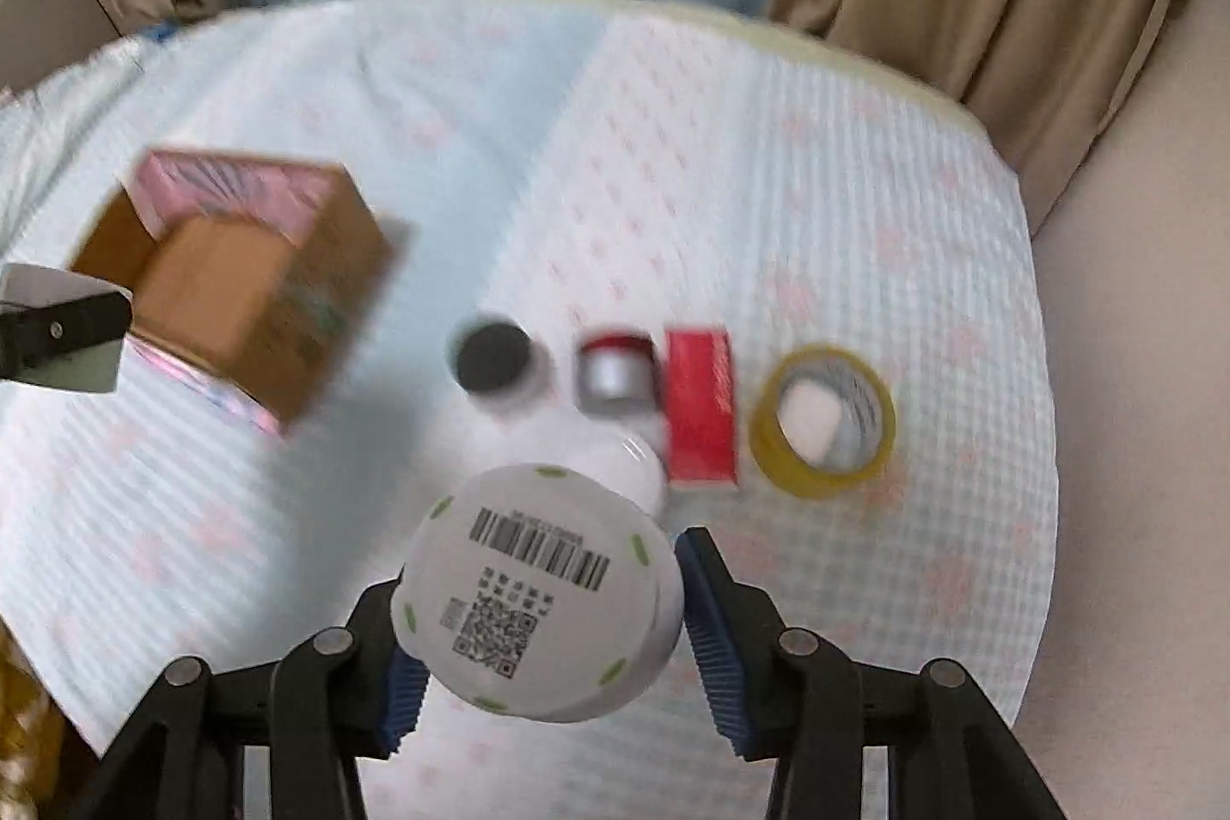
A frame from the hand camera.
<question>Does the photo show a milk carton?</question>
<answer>no</answer>
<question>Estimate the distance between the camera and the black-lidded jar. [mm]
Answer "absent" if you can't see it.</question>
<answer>322 millimetres</answer>
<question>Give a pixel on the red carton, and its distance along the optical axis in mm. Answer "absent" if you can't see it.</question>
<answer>[700, 413], 300 millimetres</answer>
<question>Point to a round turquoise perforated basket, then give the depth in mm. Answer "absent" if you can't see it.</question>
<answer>absent</answer>
